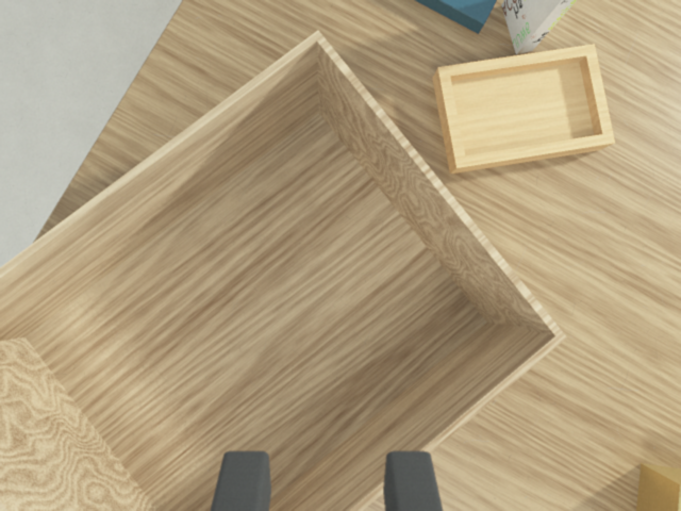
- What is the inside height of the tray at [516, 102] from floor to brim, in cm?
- 0.9 centimetres
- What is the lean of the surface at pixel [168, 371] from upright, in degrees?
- 90 deg
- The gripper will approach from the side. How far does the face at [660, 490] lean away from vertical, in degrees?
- 0 deg
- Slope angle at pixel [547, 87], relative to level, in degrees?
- 0 deg
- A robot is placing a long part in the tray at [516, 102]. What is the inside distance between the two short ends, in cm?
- 9.2 centimetres
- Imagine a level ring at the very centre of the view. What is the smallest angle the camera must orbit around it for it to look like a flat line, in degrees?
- 85 deg
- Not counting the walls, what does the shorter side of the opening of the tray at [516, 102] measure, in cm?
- 5.4 centimetres
